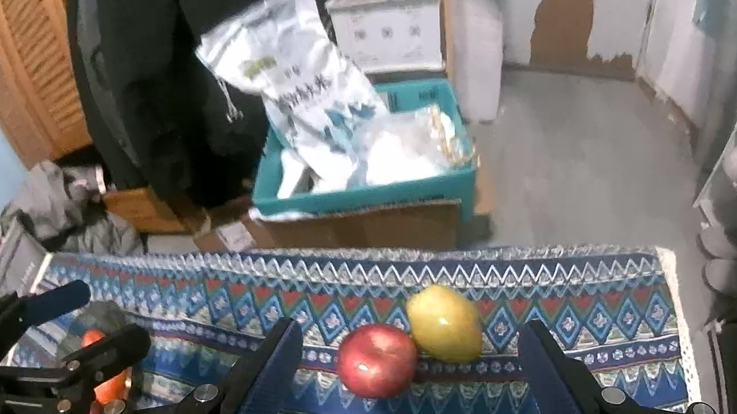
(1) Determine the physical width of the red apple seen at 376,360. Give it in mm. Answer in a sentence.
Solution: The width of the red apple seen at 376,360 is 70 millimeters.
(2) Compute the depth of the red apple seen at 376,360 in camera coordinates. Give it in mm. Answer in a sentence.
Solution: Seen from the camera, the red apple seen at 376,360 lies at a depth of 277 millimeters.
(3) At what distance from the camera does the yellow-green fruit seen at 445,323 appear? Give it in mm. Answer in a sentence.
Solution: Along the camera's viewing axis, the yellow-green fruit seen at 445,323 is 296 millimeters out.
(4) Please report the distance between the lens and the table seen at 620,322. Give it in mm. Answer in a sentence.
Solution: In camera coordinates, the table seen at 620,322 has a depth of 312 millimeters.
